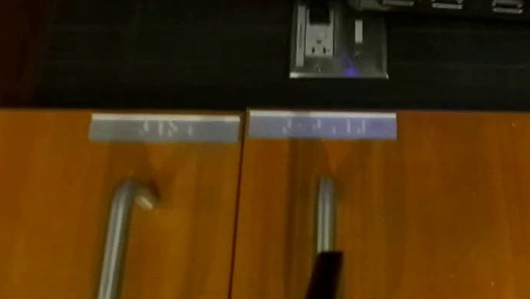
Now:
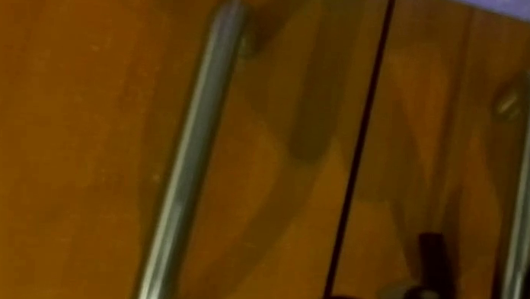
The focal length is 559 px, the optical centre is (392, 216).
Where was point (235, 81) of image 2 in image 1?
[146, 227]
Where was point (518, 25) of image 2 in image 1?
[330, 142]
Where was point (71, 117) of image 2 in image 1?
[45, 274]
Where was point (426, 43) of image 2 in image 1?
[268, 170]
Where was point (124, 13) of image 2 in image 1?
[70, 201]
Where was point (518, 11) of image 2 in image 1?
[328, 134]
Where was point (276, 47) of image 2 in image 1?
[170, 198]
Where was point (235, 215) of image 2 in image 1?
out of view
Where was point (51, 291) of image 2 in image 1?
out of view
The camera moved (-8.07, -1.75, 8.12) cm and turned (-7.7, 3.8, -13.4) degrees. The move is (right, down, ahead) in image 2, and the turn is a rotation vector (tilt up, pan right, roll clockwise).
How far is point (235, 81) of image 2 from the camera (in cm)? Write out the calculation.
In image 1: (146, 227)
Lens distortion: small
Without the rotation = (146, 227) rotated by (7.7, -3.8, 13.4) degrees = (110, 87)
Disparity in x = 110 - 235 = -125 px
Pixels from centre = 110 - 392 = -282 px
Depth = (focal length * move right - pixels from centre * move ahead) / disparity = (559 * (-8.07) - (-282) * 8.12) / (-125) = (-4511.13 - (-2289.84)) / (-125) = -2221.29 / (-125) = 17.8 cm
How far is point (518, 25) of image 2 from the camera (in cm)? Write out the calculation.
In image 1: (330, 142)
Lens distortion: small
Without the rotation = (330, 142) rotated by (7.7, -3.8, 13.4) degrees = (319, 46)
Disparity in x = 319 - 518 = -199 px
Pixels from centre = 319 - 392 = -73 px
Depth = (focal length * move right - pixels from centre * move ahead) / disparity = (559 * (-8.07) - (-73) * 8.12) / (-199) = (-4511.13 - (-592.76)) / (-199) = -3918.37 / (-199) = 19.7 cm
